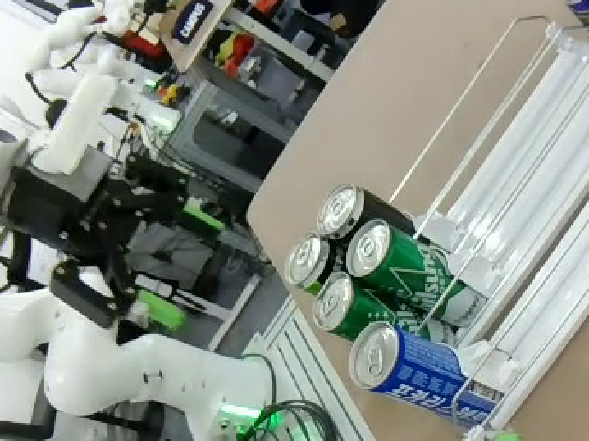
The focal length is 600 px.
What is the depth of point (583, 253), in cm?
48.4
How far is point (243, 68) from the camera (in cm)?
405.6
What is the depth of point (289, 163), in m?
1.02
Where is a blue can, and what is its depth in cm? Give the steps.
Position in the image: (397, 364)
Endpoints: (414, 404), (438, 343)
Size in the image = √((438 - 414)² + (404 - 343)²) = 66 px
Real size ≈ 5.0 cm
Depth = focal length × real size / size in the image = 600 × 5.0 / 66 = 45.5 cm
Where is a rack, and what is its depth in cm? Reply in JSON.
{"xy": [568, 172], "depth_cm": 52.7}
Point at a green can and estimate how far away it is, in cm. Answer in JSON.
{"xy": [404, 269], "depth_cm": 48.2}
